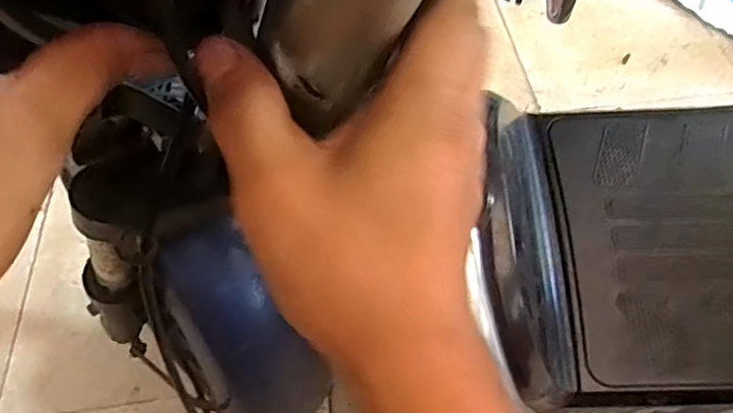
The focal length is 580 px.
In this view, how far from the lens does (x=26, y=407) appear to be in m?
0.756

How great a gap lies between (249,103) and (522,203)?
33.7 cm

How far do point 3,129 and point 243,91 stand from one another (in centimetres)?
6.6

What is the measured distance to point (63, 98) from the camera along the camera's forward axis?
0.184 metres

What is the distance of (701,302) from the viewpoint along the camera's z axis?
45.7 cm

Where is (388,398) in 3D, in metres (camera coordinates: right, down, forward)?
(0.007, 0.057, 0.177)

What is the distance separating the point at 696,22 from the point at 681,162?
2.586 ft

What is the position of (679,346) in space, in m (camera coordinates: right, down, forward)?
(0.244, 0.109, 0.443)

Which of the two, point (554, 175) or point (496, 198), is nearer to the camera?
point (496, 198)

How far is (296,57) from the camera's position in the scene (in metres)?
0.208

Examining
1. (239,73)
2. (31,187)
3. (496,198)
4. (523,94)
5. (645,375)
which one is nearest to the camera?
(31,187)

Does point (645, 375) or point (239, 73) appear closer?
point (239, 73)

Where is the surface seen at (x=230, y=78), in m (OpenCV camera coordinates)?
(-0.045, -0.043, 0.196)

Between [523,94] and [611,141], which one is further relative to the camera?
[523,94]

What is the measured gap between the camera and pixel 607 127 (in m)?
0.511

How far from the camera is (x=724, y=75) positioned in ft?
3.411

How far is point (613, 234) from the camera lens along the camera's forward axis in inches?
18.76

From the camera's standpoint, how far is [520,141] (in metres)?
0.500

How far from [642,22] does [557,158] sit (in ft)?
2.660

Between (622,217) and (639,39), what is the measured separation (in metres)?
0.770

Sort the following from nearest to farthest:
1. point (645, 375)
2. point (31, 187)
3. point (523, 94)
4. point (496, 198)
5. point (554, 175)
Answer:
point (31, 187), point (496, 198), point (645, 375), point (554, 175), point (523, 94)

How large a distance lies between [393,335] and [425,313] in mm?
11

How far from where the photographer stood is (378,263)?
0.574ft
